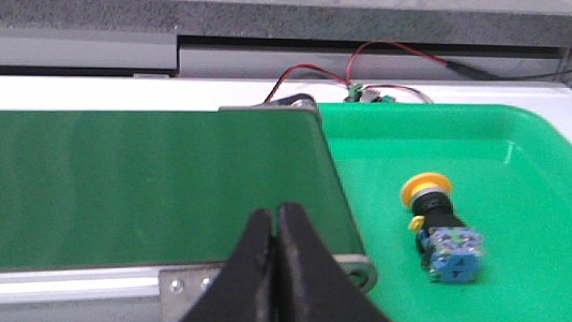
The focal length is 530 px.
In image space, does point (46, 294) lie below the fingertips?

Yes.

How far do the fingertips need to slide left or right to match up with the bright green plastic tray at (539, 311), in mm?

About 164 mm to the right.

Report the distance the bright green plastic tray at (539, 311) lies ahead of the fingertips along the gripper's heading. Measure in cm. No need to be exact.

Something like 17 cm.

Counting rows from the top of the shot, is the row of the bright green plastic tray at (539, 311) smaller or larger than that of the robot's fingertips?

The row number is larger for the bright green plastic tray at (539, 311).

